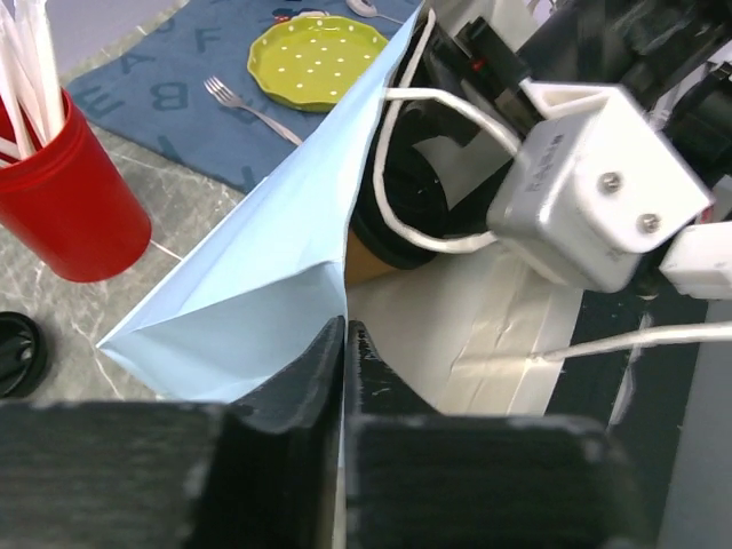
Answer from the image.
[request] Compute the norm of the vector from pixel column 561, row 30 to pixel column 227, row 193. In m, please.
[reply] 0.400 m
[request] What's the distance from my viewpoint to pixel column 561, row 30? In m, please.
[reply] 0.176 m
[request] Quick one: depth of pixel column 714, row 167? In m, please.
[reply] 0.434 m
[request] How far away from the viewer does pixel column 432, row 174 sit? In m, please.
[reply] 0.298 m
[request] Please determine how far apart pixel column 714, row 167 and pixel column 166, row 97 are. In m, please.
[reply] 0.626 m
